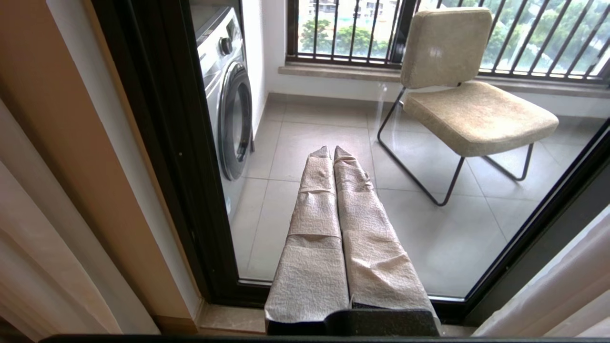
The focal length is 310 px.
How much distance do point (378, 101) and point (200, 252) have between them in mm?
1745

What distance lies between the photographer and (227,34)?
1.125 metres

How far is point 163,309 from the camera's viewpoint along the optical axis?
3.345 ft

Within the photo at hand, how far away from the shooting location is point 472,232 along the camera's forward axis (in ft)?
5.032

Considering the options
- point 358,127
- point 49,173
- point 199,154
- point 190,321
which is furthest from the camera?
point 358,127

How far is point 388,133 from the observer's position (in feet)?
6.722

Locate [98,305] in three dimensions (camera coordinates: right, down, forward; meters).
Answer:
(-0.506, 0.299, 0.747)

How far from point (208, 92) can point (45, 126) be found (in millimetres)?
499

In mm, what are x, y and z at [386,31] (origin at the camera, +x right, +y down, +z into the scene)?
(538, -1017, 2101)

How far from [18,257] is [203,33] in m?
0.760

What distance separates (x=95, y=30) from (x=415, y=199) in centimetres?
153.6

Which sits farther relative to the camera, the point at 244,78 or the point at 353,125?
the point at 353,125

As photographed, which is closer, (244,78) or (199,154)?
(199,154)

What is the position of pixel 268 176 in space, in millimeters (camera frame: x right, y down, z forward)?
(-218, -24, 1727)

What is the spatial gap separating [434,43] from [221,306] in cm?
160.2

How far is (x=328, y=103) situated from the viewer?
7.393 feet

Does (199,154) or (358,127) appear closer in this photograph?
(199,154)

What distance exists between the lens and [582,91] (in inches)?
82.77

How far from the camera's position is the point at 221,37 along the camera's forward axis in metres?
1.076

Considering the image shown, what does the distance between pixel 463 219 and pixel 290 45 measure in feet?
5.145

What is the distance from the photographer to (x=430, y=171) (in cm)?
182.0

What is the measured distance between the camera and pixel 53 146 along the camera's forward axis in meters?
0.572

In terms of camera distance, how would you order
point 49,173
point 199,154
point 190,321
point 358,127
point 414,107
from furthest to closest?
point 358,127 → point 414,107 → point 190,321 → point 199,154 → point 49,173
